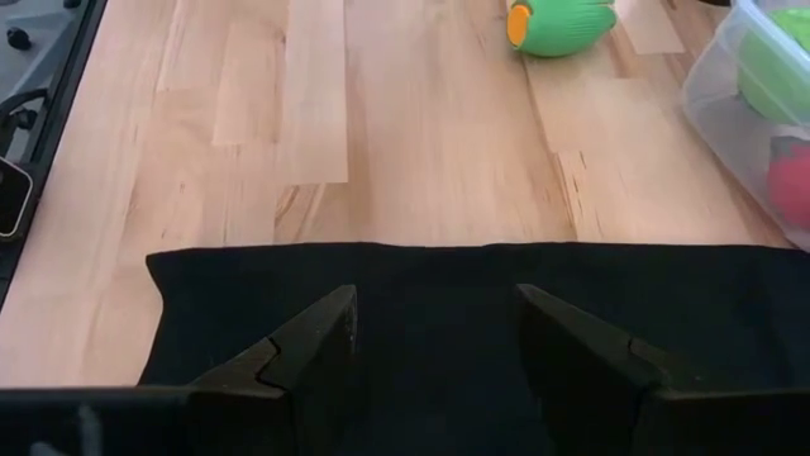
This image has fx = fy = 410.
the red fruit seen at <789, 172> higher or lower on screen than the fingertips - higher
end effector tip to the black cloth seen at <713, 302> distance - 206mm
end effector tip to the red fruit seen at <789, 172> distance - 256mm
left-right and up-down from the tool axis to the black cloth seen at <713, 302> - right: 165mm and down: 63mm
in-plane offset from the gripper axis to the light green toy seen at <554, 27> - right: 96mm and up: 89mm
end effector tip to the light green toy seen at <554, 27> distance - 261mm
